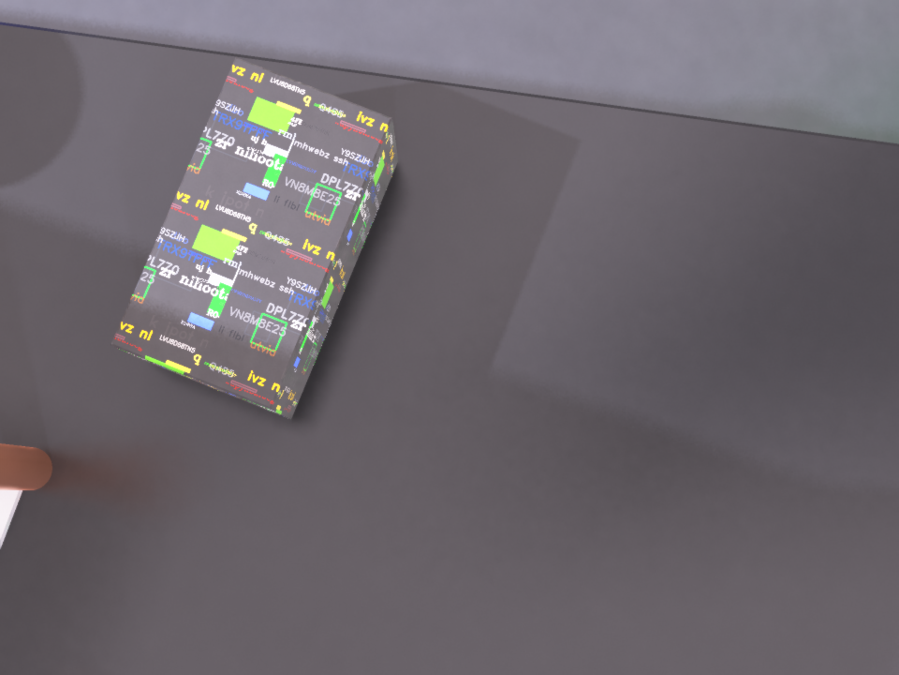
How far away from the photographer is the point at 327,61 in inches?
48.85

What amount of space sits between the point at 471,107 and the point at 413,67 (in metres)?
0.664

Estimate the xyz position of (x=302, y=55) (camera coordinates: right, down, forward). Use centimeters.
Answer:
(-14.3, -27.2, 124.1)

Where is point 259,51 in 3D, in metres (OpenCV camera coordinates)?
(-0.184, -0.277, 1.242)

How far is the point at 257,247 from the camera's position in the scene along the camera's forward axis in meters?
0.518

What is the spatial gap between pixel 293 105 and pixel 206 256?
71 mm

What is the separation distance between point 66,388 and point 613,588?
26.2 cm

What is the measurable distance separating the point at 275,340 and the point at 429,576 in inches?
5.26

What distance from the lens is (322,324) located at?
55.9 centimetres

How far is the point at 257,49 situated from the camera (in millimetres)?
1242

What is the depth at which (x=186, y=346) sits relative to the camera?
513mm

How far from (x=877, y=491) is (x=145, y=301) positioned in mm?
331

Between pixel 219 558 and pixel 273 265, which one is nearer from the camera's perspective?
pixel 273 265

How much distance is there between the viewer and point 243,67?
20.77 inches

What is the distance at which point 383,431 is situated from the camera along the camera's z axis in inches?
22.76

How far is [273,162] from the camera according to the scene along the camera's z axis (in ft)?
1.715

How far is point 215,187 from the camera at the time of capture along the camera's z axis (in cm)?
52.1

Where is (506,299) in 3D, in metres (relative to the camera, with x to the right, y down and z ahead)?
(0.026, -0.017, 0.586)

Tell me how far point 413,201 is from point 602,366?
115 mm

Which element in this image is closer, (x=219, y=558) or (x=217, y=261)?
(x=217, y=261)
